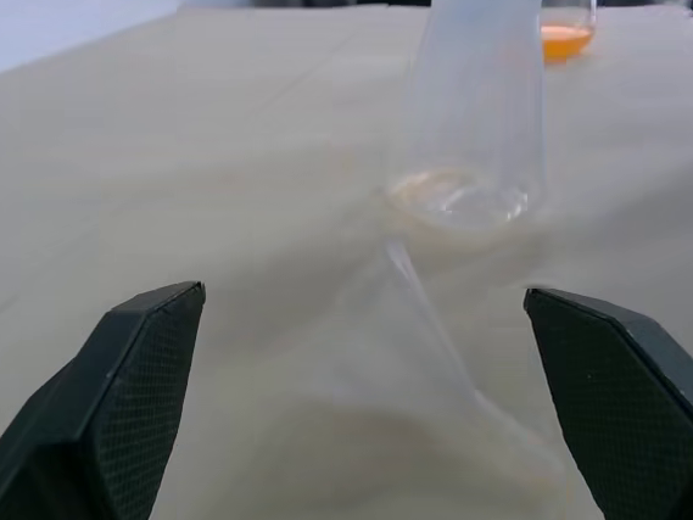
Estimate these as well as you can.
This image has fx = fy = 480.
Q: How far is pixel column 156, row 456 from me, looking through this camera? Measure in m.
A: 0.072m.
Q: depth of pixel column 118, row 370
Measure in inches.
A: 2.4in.
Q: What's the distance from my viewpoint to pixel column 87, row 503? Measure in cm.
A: 5.7cm.
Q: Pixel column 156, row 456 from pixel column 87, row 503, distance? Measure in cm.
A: 1.5cm.
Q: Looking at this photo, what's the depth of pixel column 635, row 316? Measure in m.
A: 0.077m.
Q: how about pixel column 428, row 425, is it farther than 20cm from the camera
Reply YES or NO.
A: NO.
